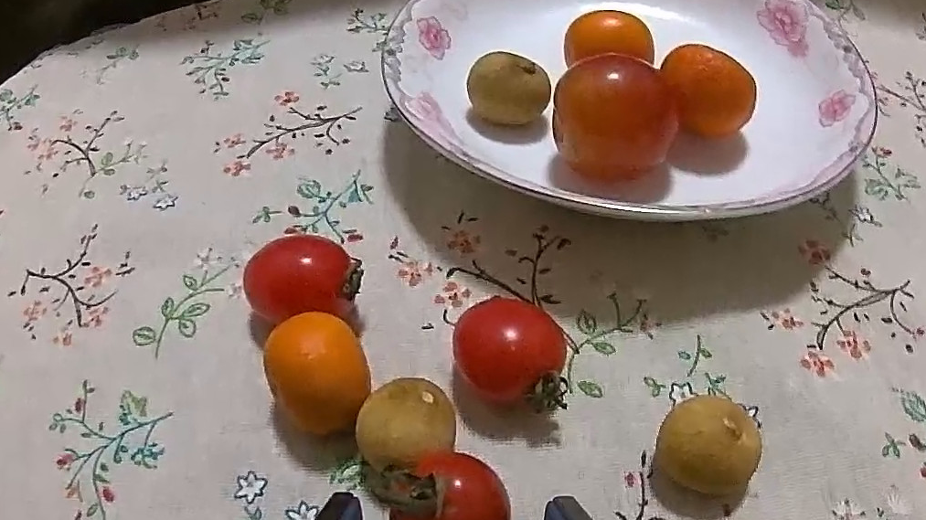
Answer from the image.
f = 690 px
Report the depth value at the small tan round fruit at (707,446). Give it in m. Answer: The depth is 0.155 m.
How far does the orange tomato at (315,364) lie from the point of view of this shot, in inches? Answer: It's about 6.7 in away.
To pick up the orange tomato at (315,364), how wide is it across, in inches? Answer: Around 1.0 in, I'd say.
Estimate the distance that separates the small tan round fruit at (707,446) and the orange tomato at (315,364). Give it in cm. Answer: Just about 9.9 cm.
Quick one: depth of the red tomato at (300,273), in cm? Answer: 18.8 cm, roughly.
